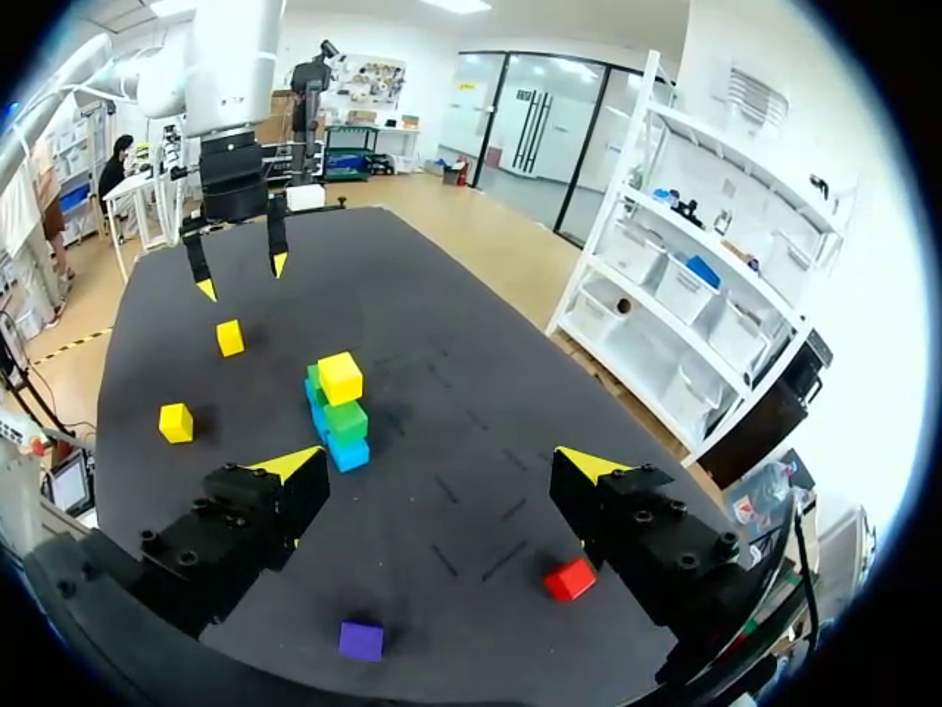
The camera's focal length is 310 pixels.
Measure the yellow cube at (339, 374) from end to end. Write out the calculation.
True size ≈ 4.2 cm
Edge pixels: (334, 355), (348, 402)
Size in the image = √((348 − 334)² + (402 − 355)²) = 49 px
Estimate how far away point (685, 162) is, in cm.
114.2
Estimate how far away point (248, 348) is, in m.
0.345
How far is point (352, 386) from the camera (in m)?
0.249
